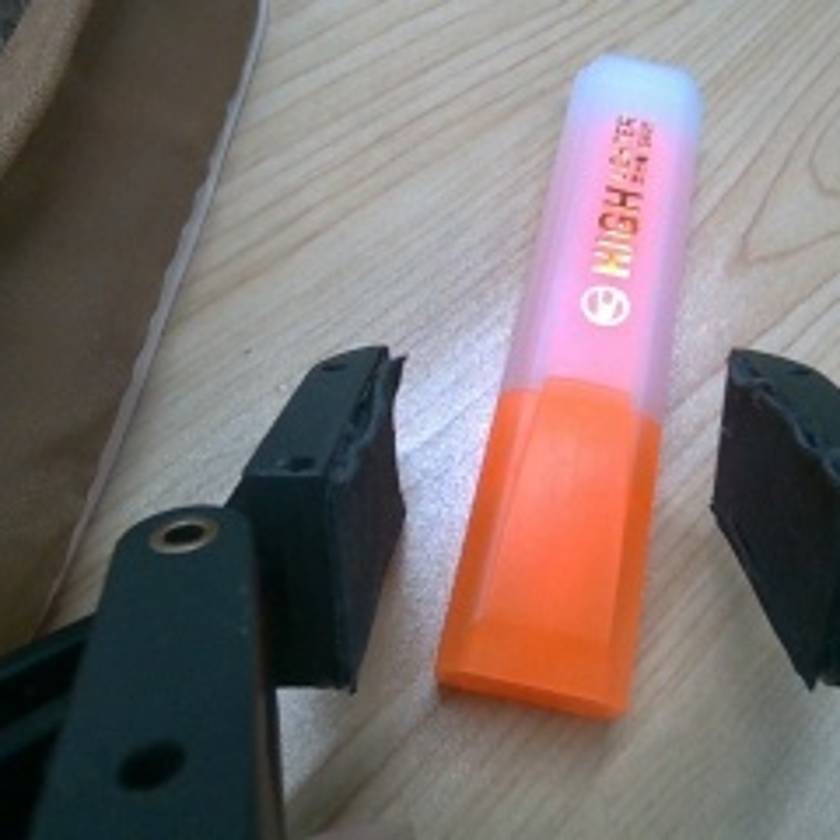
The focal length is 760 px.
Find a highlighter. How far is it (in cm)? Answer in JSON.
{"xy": [540, 642], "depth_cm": 9.1}
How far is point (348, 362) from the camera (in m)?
0.097
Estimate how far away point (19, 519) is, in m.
0.094
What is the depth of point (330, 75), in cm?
15.8
